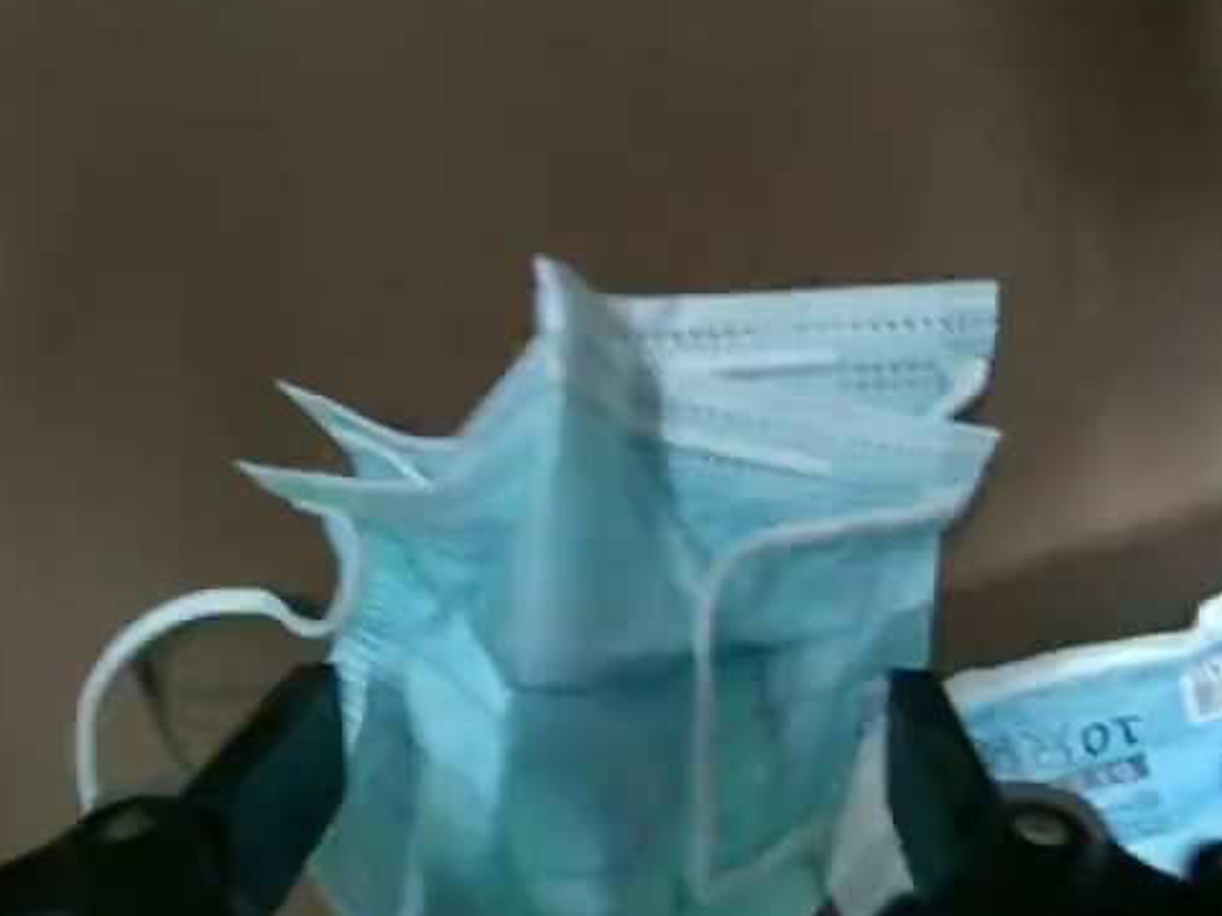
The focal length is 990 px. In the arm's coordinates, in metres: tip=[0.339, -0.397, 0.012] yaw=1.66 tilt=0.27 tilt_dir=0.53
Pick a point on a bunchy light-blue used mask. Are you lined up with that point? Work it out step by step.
Bunchy light-blue used mask: pixel (631, 598)
Spot straight below the gripper: (620, 689)
Gap right in the image ≈ 0.002 m
Gap up in the image ≈ 0.022 m
Image right, in the arm's axes = (cos(yaw), sin(yaw)) = (cos(1.66), sin(1.66)) = (-0.089, 0.996)
Image up, in the arm's axes = (-sin(yaw), cos(yaw)) = (-0.996, -0.089)
Move = gap right × image right + gap up × image up = 0.002 × (-0.089, 0.996) + 0.022 × (-0.996, -0.089) = (-0.022, 0.000) m
New position = tip + move = (0.339, -0.397) + (-0.022, 0.000) = (0.317, -0.397) m
Distance to move = √((-0.022)² + 0.000²) = 0.022 m
Lined up (within 0.02 m)? 0.022 ≥ 0.02, so no
